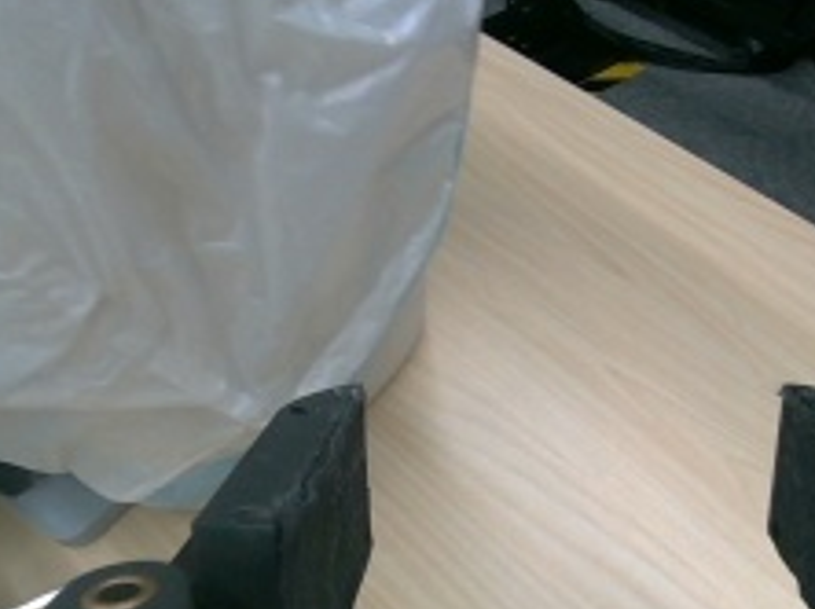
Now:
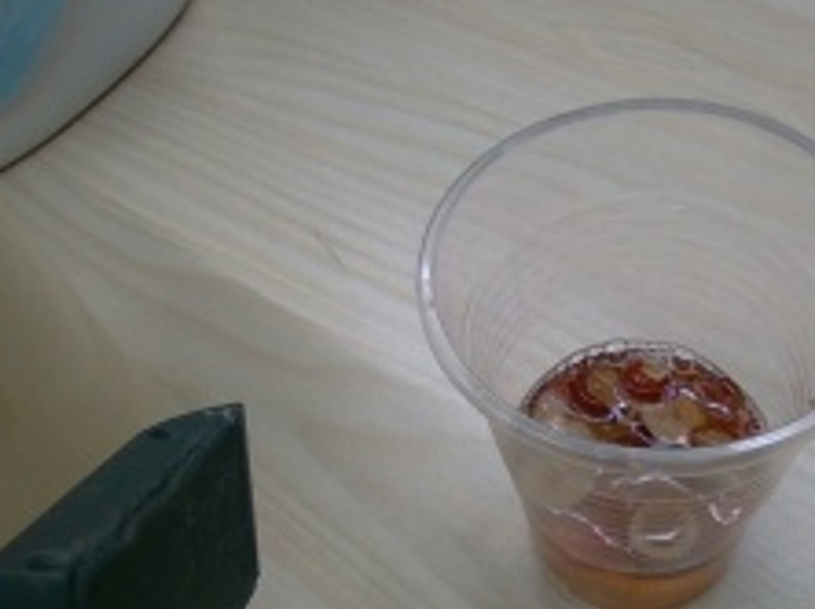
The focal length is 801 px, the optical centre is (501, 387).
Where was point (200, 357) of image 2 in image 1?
out of view
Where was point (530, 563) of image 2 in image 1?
out of view
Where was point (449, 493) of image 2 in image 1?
out of view
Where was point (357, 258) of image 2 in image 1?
out of view
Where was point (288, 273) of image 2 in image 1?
out of view
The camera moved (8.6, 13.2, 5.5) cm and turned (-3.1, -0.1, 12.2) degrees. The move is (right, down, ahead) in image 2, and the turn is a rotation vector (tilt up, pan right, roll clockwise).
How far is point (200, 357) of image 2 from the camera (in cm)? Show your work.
Same point in image 1: out of view, so can't triangulate
Depth ≈ 23.7 cm
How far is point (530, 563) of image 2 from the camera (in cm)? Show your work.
Same point in image 1: out of view, so can't triangulate
Depth ≈ 19.2 cm
